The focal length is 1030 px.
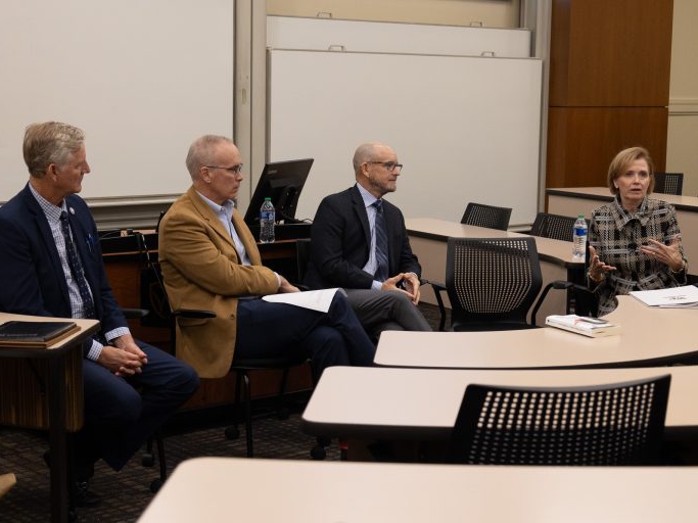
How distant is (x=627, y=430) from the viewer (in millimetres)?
2437

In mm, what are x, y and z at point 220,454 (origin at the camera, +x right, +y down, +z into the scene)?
(-542, 811, 4320)

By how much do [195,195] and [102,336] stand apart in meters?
0.75

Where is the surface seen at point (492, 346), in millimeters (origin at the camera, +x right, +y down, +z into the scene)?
(478, 285, 3426)

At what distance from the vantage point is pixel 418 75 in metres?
8.32

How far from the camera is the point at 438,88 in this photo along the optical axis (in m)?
8.45

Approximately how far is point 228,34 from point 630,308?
13.3 ft

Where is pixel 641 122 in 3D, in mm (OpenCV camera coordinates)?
(2712, -1295, 9528)

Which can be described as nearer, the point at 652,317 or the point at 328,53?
the point at 652,317

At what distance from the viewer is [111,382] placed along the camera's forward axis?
3602 mm

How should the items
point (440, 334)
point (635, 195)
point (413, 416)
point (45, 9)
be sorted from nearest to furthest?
point (413, 416)
point (440, 334)
point (635, 195)
point (45, 9)

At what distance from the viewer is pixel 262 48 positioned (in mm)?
7468

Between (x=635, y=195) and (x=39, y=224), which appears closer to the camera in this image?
(x=39, y=224)

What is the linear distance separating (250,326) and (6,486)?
44.1 inches

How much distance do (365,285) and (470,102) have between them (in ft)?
13.9

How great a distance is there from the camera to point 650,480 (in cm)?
203

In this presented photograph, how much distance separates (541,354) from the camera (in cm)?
332

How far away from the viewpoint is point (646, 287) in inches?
189

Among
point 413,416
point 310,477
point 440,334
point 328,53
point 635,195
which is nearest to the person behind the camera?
point 310,477

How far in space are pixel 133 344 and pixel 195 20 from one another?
12.0ft

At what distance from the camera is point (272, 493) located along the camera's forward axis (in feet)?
6.35

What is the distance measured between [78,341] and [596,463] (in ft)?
5.41

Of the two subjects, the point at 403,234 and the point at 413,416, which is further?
the point at 403,234
